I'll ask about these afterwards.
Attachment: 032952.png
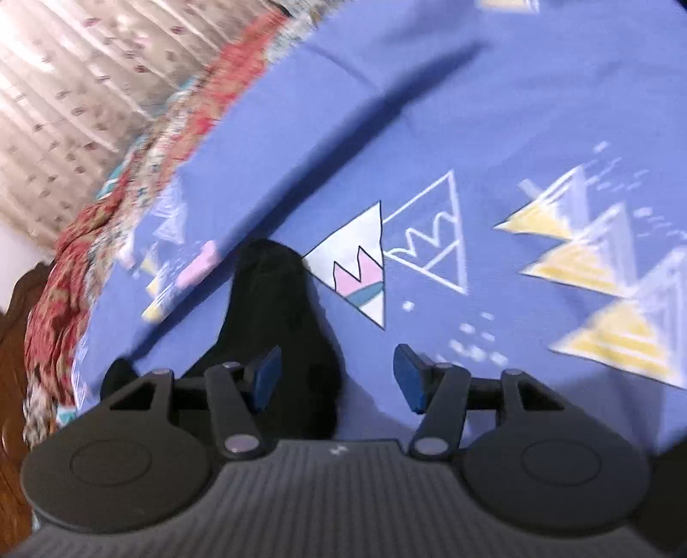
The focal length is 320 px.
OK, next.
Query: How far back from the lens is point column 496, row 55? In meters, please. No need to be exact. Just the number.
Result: 0.21
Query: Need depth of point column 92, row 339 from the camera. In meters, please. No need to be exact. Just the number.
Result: 0.48
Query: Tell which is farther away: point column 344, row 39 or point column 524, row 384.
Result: point column 344, row 39
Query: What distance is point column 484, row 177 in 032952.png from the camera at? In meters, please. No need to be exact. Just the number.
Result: 0.19
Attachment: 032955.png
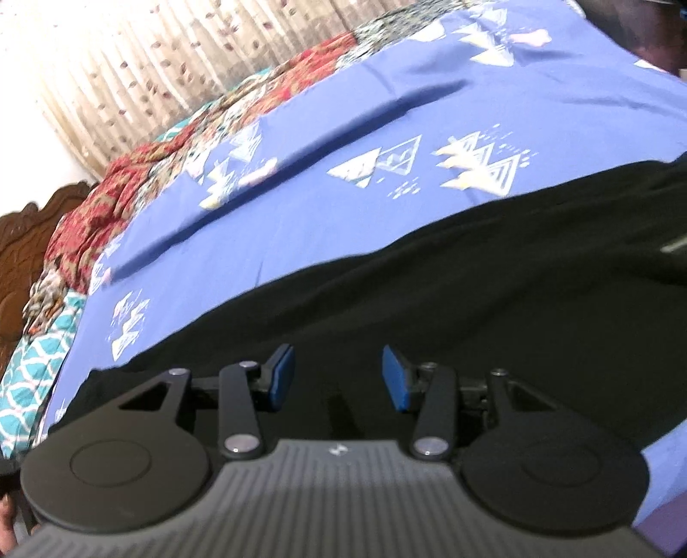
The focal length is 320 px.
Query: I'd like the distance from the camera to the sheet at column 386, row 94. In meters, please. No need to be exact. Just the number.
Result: 0.45
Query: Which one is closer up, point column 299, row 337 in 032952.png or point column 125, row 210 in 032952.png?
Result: point column 299, row 337 in 032952.png
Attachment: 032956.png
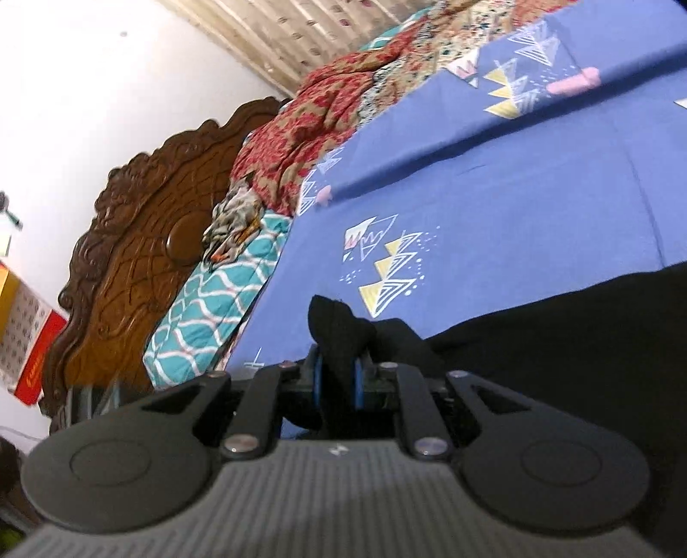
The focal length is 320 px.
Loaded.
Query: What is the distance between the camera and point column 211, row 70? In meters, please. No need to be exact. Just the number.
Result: 1.16
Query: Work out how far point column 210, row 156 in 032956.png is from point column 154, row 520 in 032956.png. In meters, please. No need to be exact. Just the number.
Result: 1.35
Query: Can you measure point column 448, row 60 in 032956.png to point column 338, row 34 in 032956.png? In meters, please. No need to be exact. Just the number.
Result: 0.80
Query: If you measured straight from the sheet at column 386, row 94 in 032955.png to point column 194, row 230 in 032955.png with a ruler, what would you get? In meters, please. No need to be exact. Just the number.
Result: 0.44
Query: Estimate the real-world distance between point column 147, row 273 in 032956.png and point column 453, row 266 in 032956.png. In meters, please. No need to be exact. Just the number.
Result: 1.02
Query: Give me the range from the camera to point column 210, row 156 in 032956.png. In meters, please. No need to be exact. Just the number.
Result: 1.15
